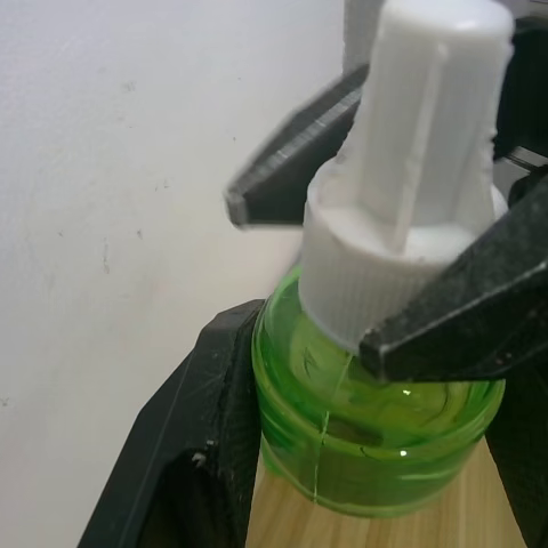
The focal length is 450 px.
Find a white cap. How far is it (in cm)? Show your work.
Location: (403, 199)
Edges: (344, 144), (503, 209)
Span in the image = sqrt((503 - 344)**2 + (209 - 144)**2) = 172 px
Physical span ~ 2.3 cm
Distance from the camera = focal length * physical span / span in the image = 450 * 2.3 / 172 = 6.0 cm
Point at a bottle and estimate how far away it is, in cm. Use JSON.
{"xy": [370, 448], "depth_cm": 6.5}
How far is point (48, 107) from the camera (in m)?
0.26
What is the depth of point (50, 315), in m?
0.29
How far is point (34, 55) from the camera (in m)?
0.25
